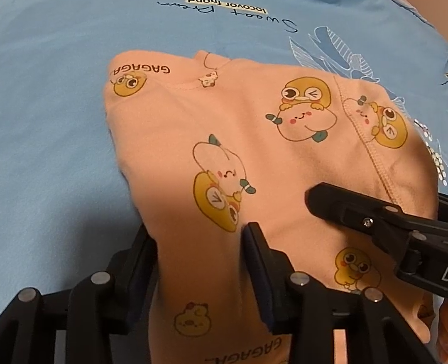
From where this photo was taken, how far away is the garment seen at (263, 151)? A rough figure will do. 14 cm
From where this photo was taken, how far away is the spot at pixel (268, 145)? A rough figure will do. 14 cm
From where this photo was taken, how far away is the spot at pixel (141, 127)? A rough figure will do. 11 cm
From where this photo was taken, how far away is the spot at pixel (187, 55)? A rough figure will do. 20 cm
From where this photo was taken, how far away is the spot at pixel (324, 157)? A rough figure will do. 14 cm
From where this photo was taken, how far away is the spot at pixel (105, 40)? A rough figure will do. 18 cm
